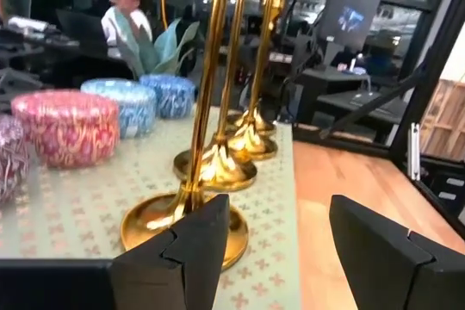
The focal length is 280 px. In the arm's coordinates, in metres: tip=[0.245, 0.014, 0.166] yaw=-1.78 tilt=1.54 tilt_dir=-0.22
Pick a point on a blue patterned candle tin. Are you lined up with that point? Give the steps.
Blue patterned candle tin: pixel (134, 96)
Going straight down, the gripper lands at: (253, 296)
Gap right in the picture ≈ -0.118 m
Gap up in the picture ≈ 0.160 m
Picture right, in the arm's axes = (cos(yaw), sin(yaw)) = (cos(-1.78), sin(-1.78)) = (-0.208, -0.978)
Picture up, in the arm's axes = (-sin(yaw), cos(yaw)) = (0.978, -0.208)
Move = gap right * picture right + gap up * picture up = -0.118 * (-0.208, -0.978) + 0.160 * (0.978, -0.208) = (0.181, 0.082) m
Target = tip + move = (0.245, 0.014) + (0.181, 0.082) = (0.426, 0.096) m
Length of the move = sqrt(0.181^2 + 0.082^2) = 0.199 m
Lined up (within 0.02 m)? 0.199 >= 0.02, so no
